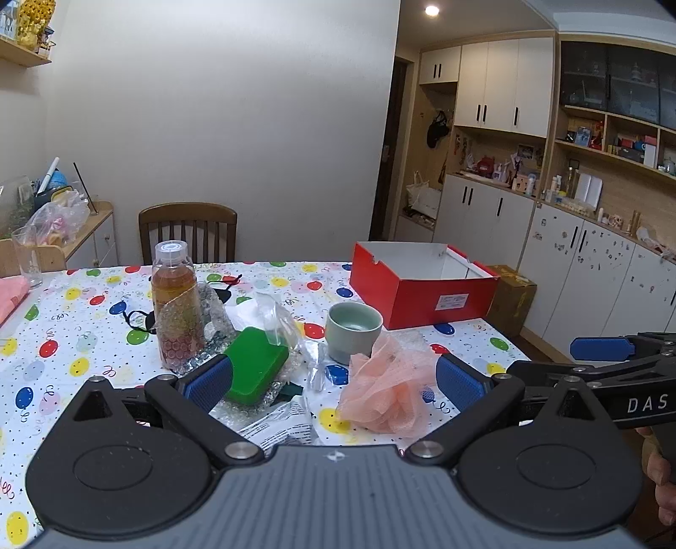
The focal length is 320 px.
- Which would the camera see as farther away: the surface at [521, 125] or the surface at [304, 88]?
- the surface at [521, 125]
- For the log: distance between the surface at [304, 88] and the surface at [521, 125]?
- about 1.67 m
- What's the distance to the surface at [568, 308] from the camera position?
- about 1.68 m
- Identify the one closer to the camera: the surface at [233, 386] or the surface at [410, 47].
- the surface at [233, 386]
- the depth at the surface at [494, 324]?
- about 1.99 m
